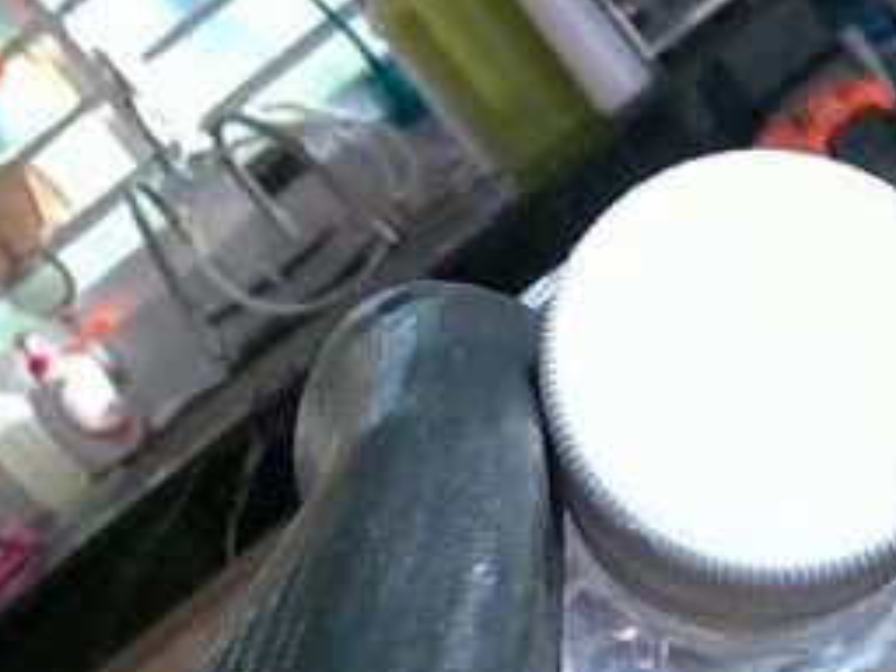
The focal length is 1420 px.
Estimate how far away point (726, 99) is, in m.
1.150
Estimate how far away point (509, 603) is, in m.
0.069
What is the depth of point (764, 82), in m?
1.149
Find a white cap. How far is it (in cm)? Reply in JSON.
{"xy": [768, 379], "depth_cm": 8.6}
